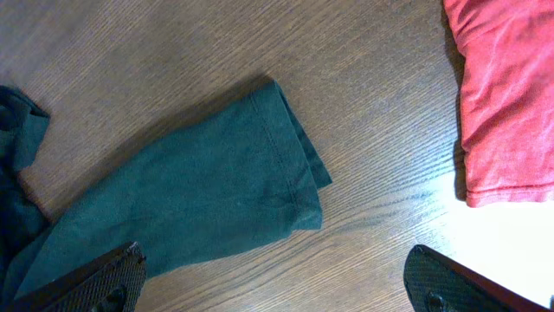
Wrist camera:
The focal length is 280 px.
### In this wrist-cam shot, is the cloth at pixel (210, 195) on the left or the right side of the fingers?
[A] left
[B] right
A

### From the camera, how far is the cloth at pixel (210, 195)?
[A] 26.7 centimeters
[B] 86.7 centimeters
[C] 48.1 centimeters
A

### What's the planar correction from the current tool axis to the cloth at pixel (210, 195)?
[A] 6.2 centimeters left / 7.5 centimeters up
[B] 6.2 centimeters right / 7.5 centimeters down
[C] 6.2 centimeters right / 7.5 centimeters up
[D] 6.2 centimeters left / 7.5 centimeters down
D

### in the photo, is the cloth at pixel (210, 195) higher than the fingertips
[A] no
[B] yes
B

